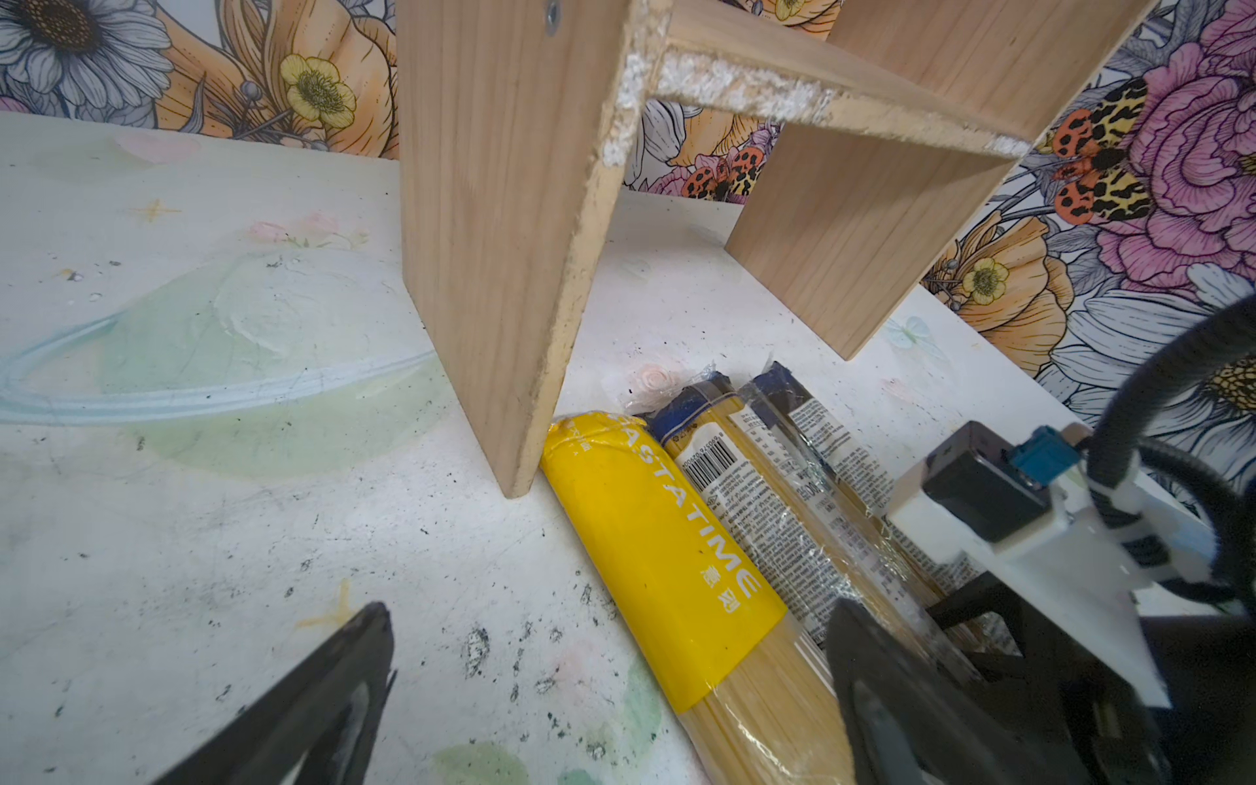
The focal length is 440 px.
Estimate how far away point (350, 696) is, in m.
0.079
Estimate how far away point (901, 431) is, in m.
0.414
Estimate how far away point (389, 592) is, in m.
0.205
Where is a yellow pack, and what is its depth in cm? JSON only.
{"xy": [700, 606], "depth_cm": 21.5}
